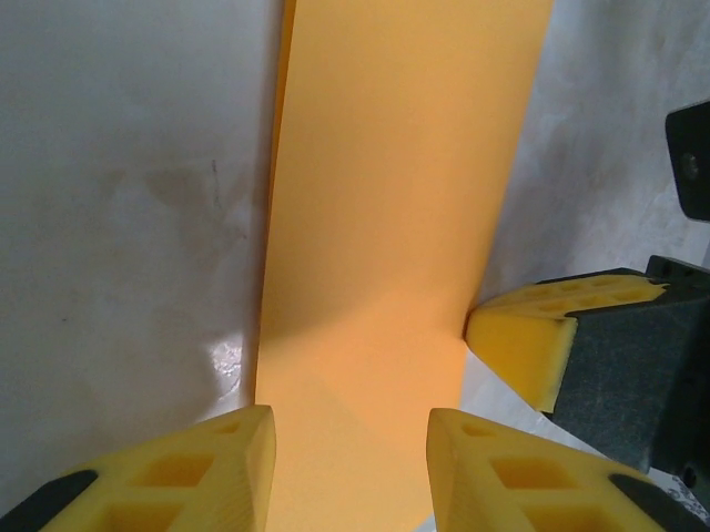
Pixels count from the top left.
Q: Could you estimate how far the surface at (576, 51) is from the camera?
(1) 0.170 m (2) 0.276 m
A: 1
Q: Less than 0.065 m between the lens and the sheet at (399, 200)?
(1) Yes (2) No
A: 2
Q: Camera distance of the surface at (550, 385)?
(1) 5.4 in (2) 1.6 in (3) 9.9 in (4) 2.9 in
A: 1
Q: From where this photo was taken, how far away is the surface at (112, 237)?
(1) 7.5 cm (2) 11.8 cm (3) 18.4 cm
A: 1
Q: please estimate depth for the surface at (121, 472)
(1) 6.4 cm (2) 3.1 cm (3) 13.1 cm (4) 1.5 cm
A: 1
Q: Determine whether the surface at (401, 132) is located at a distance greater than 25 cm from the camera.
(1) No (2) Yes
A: 1
